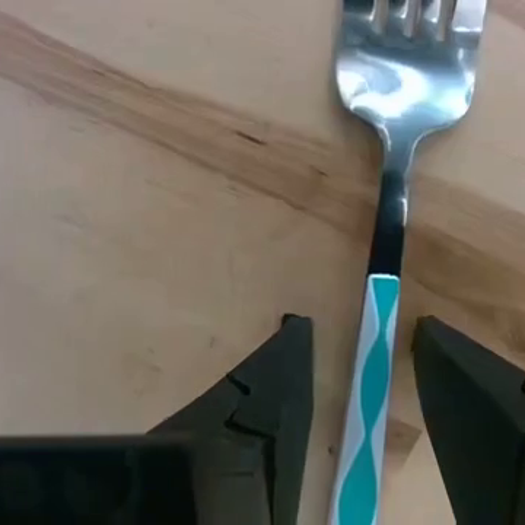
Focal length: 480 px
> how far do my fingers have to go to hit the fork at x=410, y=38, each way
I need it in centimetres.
right 0.5cm, up 6.4cm and forward 0.5cm
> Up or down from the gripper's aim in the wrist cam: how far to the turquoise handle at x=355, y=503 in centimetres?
down 3.0cm
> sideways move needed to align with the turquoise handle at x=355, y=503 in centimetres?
left 0.5cm
